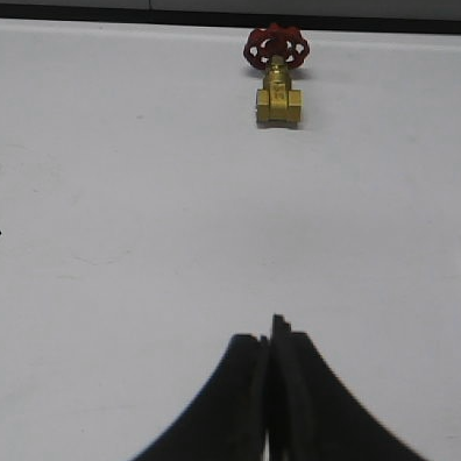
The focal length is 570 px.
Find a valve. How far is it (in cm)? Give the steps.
Position in the image: (278, 49)
Opposite edges: (273, 121), (277, 24)
Size in the image = √((277 − 273)² + (121 − 24)²) = 97 px
True size ≈ 7.4 cm
Distance from the camera = focal length × true size ÷ size in the image = 570 × 7.4 ÷ 97 = 43.5 cm
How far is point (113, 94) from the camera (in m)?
0.457
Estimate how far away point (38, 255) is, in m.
0.366
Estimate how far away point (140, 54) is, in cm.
48.8
